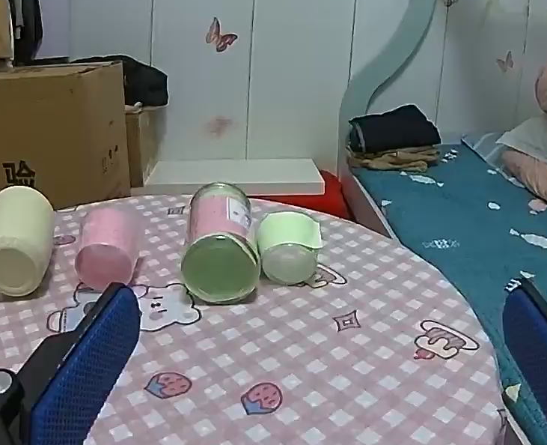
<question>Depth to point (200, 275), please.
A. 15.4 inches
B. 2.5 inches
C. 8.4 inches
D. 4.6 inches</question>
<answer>A. 15.4 inches</answer>
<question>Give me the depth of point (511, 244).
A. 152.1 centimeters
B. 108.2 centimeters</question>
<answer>B. 108.2 centimeters</answer>
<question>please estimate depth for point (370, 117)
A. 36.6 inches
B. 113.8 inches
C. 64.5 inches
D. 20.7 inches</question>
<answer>C. 64.5 inches</answer>
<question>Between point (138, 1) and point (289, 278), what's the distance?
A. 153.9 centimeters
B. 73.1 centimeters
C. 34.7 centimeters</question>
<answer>A. 153.9 centimeters</answer>
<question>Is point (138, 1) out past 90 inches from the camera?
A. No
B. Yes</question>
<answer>A. No</answer>
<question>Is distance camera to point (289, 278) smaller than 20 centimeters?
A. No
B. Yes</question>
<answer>A. No</answer>
